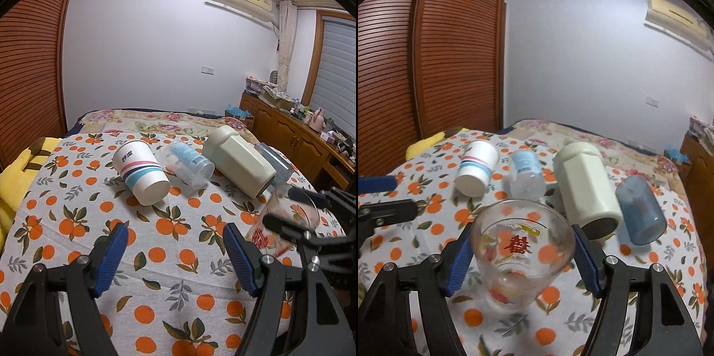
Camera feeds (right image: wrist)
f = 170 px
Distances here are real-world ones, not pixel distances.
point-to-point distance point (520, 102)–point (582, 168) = 2.237 metres.
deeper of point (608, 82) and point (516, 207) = Point (608, 82).
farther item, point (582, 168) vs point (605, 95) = Point (605, 95).
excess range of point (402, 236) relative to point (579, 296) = 0.023 metres.
